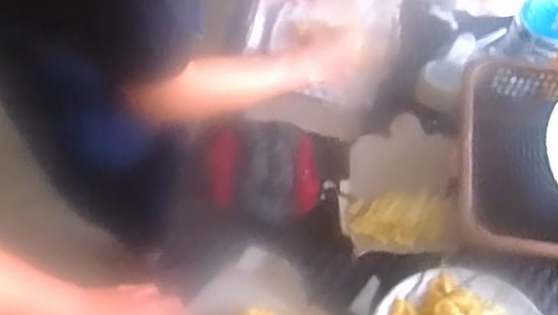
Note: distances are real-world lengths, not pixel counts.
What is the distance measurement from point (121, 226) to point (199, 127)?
0.184 meters

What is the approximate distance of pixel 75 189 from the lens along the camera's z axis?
88.1 centimetres

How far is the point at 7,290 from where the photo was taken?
1.584 ft

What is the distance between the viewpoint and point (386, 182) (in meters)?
0.854

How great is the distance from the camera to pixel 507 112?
943mm

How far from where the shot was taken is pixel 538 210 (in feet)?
3.019

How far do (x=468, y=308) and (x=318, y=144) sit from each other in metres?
0.292

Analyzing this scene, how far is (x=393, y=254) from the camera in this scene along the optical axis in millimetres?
815

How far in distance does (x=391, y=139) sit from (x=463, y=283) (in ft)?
0.713

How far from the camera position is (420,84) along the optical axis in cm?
89.8

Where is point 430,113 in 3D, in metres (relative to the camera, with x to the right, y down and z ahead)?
(0.212, -0.061, 0.878)

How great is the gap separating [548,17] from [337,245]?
1.343 ft

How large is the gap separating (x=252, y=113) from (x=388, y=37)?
0.271 metres

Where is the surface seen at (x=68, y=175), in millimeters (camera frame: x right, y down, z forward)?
(-304, 26, 879)

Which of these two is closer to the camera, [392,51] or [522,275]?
[522,275]

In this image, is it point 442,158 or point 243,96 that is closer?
point 243,96

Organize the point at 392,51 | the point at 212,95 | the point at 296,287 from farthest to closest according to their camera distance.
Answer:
1. the point at 392,51
2. the point at 296,287
3. the point at 212,95

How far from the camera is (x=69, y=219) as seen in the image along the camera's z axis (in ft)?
6.086

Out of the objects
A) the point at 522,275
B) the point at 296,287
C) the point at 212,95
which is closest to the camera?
the point at 212,95

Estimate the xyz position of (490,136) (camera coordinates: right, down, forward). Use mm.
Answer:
(322, -30, 955)

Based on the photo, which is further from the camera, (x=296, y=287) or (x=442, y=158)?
(x=442, y=158)

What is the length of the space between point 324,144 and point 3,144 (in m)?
1.408

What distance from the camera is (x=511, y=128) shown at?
0.944 m
